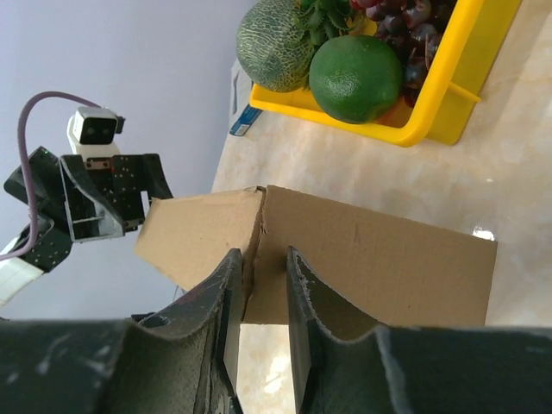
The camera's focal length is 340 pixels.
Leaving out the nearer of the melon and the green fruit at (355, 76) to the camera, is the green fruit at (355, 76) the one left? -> no
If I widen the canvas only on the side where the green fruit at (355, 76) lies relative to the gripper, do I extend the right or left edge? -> right
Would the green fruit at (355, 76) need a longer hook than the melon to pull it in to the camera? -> no
